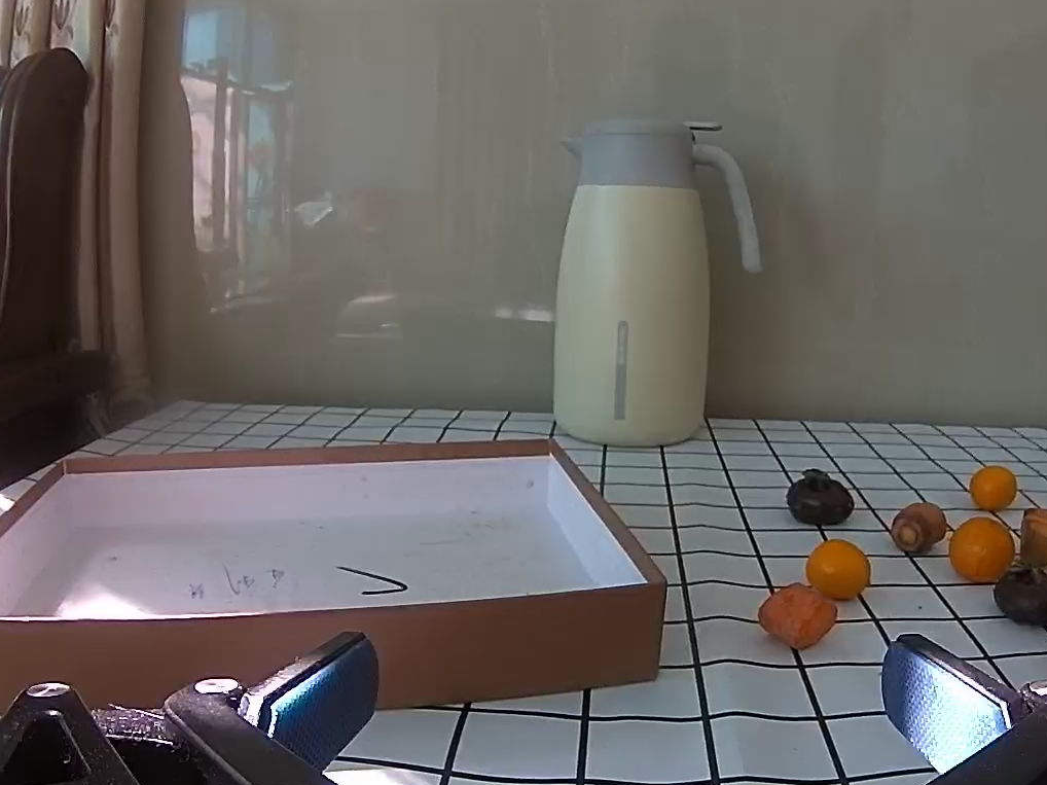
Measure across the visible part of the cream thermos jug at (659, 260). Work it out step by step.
Physical span ≈ 26.6 cm
Opposite edges: (648, 444), (668, 122)
Span in the image = √((668 − 648)² + (444 − 122)²) = 323 px
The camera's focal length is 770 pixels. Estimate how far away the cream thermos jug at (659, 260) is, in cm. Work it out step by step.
Depth = focal length × physical span / span in the image = 770 × 26.6 / 323 = 63.4 cm
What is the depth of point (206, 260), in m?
0.726
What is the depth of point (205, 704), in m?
0.086
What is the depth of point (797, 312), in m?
0.746
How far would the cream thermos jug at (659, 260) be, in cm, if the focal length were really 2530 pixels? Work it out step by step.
Depth = focal length × physical span / span in the image = 2530 × 26.6 / 323 = 208.4 cm
